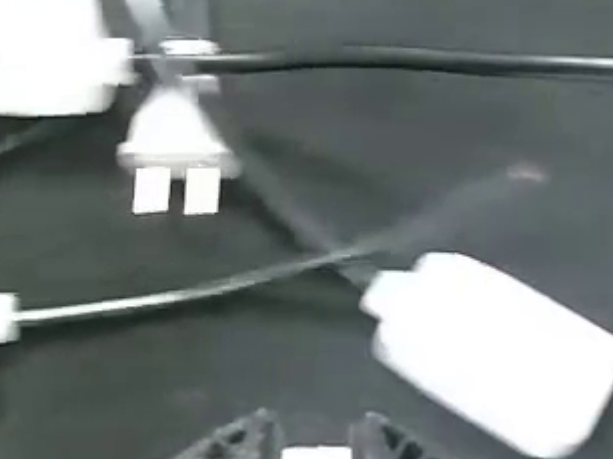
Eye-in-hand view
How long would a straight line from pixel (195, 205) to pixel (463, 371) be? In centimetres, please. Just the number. 8.1
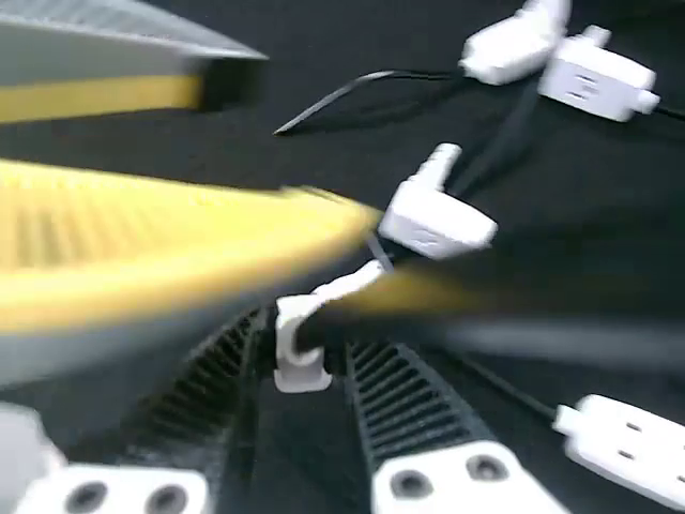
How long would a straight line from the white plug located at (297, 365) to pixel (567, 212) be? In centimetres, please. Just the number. 19.6
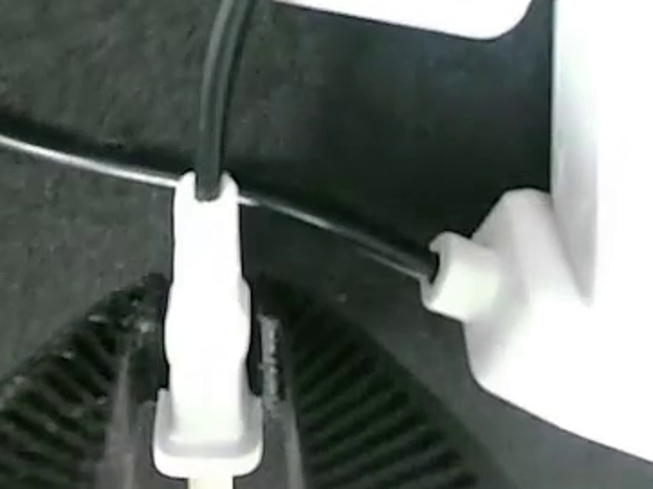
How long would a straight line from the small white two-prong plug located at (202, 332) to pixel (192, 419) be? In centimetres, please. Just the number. 1.3
